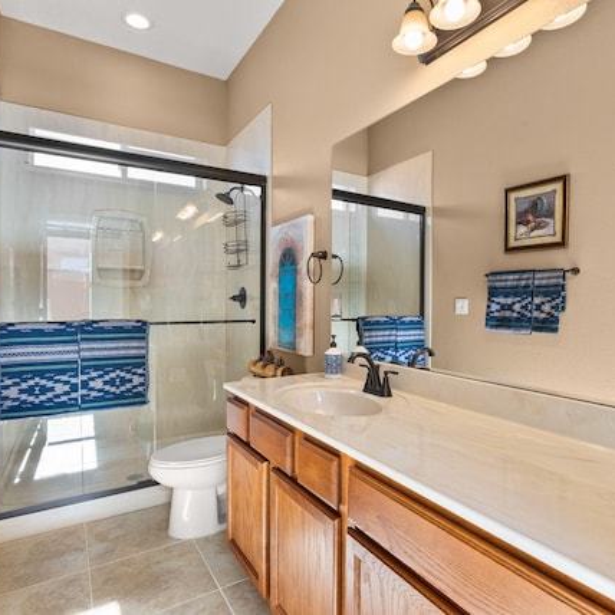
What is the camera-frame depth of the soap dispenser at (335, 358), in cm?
201.4
